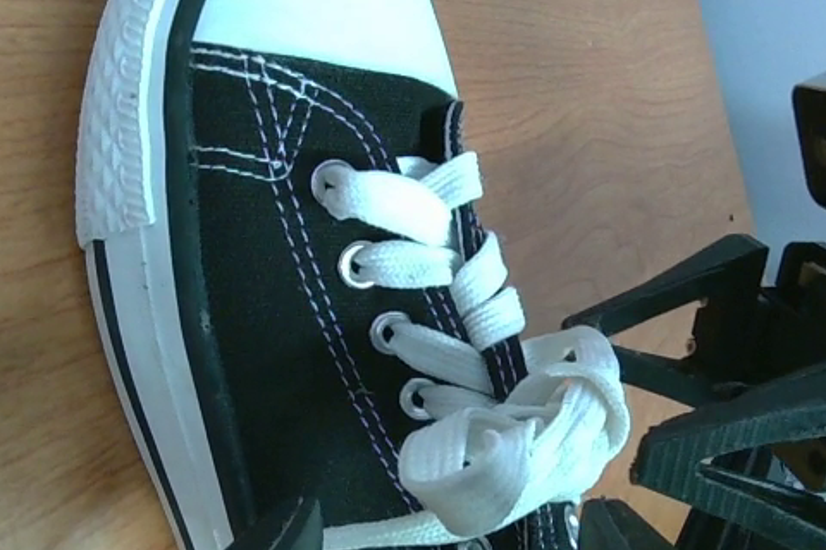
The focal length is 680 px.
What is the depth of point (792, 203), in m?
0.620
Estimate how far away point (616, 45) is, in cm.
38.4
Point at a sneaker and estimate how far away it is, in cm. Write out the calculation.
Location: (310, 317)
Edges: (123, 400), (497, 247)
Apparent size = sqrt((497 - 123)^2 + (400 - 247)^2) = 404 px
Real size: about 7.9 cm
Distance = focal length * real size / apparent size = 680 * 7.9 / 404 = 13.3 cm
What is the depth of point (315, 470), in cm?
12.9
